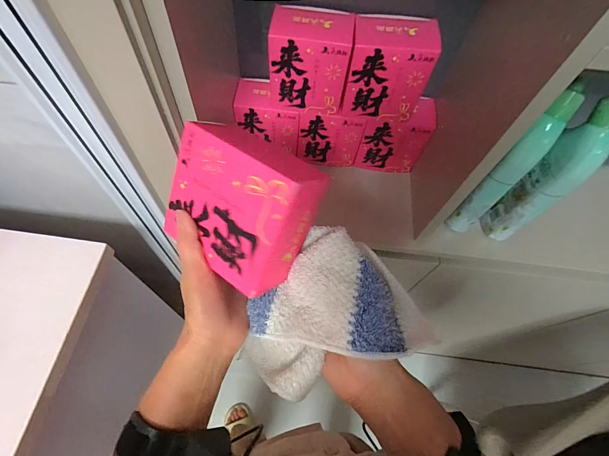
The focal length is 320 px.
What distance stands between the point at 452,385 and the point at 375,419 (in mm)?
1210

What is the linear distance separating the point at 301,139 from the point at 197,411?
425mm

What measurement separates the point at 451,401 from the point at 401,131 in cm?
114.0

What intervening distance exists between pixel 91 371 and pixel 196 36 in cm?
49.2

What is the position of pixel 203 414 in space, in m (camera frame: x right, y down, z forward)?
(-0.084, 0.156, 0.261)

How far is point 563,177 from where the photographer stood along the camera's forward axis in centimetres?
41.4

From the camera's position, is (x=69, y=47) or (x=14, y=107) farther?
(x=14, y=107)

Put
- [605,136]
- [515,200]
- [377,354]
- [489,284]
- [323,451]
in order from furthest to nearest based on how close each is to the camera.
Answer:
[489,284] → [515,200] → [605,136] → [323,451] → [377,354]

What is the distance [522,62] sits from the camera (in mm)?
318

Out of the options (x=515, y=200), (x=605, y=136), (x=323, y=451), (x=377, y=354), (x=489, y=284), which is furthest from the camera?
(x=489, y=284)

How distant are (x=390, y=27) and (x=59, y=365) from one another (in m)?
0.566

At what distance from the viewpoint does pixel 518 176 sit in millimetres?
426

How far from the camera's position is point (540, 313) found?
103.7 centimetres

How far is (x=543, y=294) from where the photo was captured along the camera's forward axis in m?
0.997

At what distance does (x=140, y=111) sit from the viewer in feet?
1.143

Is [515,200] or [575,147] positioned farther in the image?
[515,200]

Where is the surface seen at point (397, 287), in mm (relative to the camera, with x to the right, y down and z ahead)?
(75, 49, 265)

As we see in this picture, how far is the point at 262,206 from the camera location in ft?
0.749

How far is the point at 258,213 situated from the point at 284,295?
0.089m

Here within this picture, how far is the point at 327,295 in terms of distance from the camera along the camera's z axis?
0.831 feet

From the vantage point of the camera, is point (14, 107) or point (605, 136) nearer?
point (14, 107)

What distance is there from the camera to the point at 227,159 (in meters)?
0.239

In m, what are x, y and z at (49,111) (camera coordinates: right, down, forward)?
(-0.253, -0.115, 0.312)
